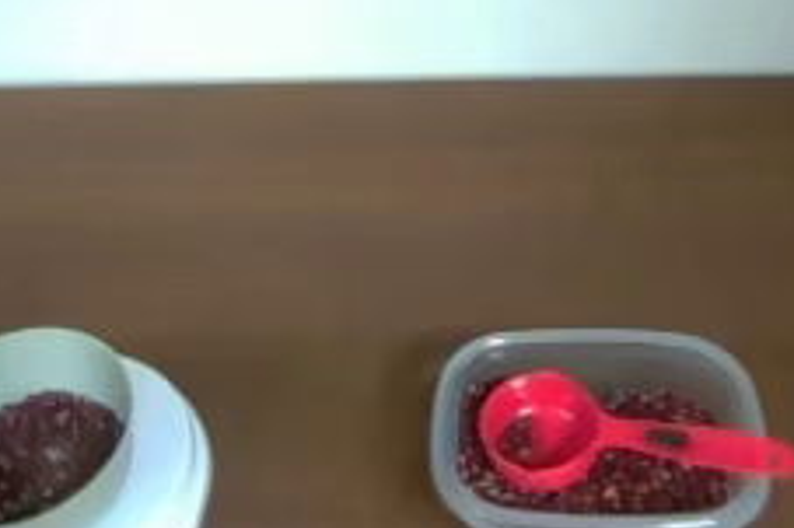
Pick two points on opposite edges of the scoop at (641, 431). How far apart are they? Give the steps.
True size ≈ 12.8 cm
Opposite edges: (480, 431), (743, 431)
Apparent size = 743 − 480 = 263 px
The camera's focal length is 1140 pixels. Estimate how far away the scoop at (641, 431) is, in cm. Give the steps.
Depth = focal length × true size / apparent size = 1140 × 12.8 / 263 = 55.5 cm
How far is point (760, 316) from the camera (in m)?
0.702
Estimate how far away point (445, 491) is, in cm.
54.6
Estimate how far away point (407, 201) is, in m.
0.792
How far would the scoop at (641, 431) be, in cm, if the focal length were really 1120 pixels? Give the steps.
Depth = focal length × true size / apparent size = 1120 × 12.8 / 263 = 54.5 cm
